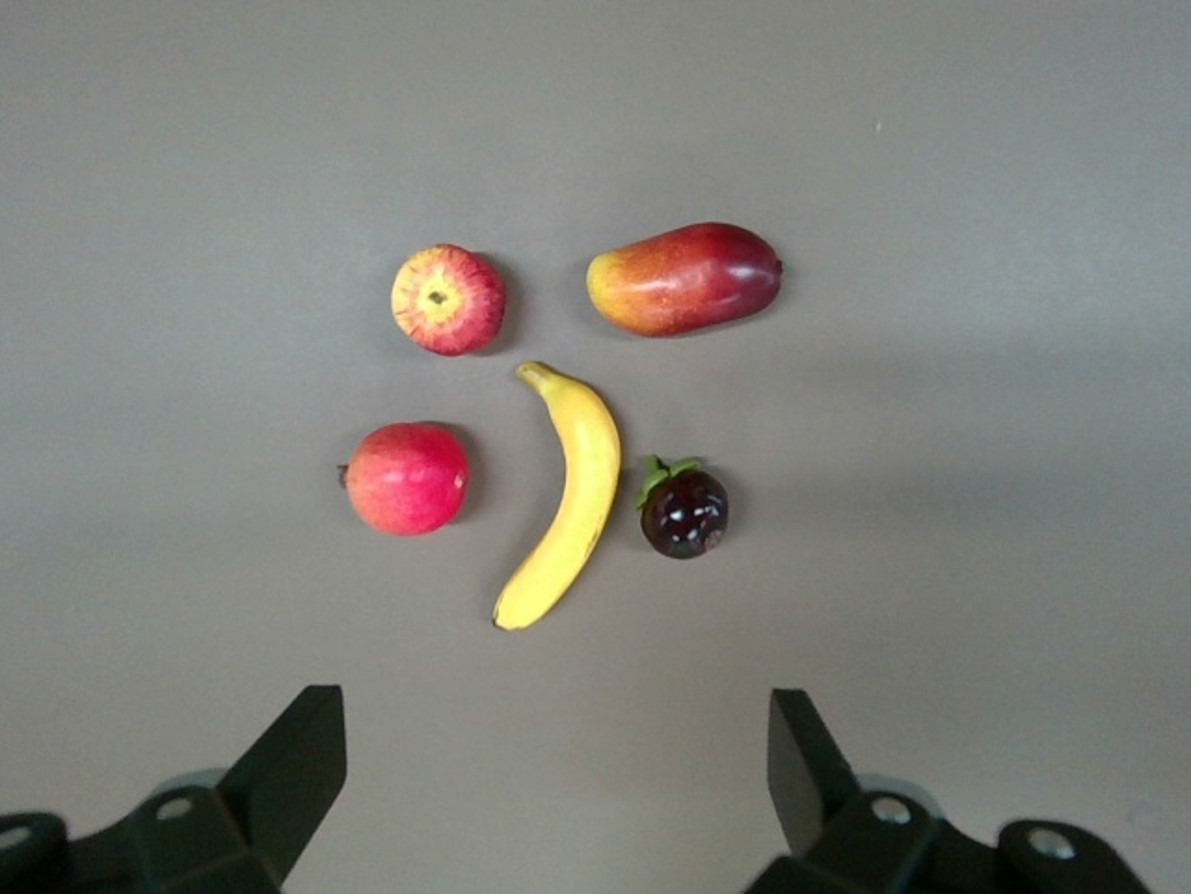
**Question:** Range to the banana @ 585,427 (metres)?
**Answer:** It's roughly 0.482 metres from the lens.

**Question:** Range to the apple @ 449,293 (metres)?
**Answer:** It's roughly 0.443 metres from the lens.

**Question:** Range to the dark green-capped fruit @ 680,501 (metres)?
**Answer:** It's roughly 0.468 metres from the lens.

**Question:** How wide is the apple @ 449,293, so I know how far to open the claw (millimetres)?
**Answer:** 68 millimetres, roughly.

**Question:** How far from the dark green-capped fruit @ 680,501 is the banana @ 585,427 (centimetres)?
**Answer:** Around 8.0 centimetres.

